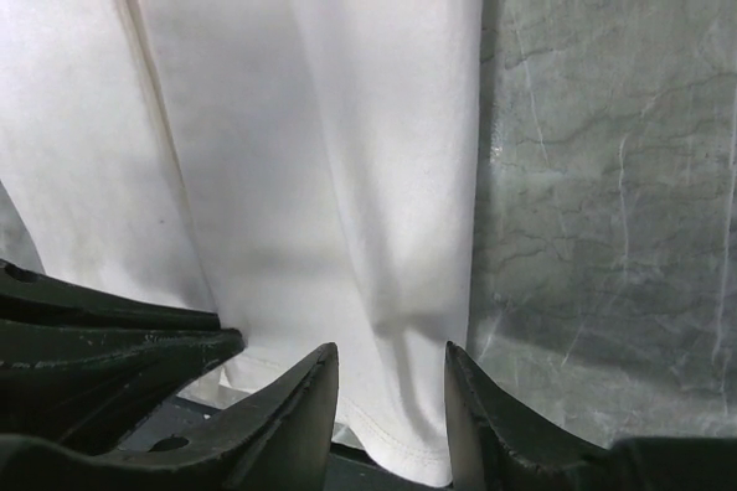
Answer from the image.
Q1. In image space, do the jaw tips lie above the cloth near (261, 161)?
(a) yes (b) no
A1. b

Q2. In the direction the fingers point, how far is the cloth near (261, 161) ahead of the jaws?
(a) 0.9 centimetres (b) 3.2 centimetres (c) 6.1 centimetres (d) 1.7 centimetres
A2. c

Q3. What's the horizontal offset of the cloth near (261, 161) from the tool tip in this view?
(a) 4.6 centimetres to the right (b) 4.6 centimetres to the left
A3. b

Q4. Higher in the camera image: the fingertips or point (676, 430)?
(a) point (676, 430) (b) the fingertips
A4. b

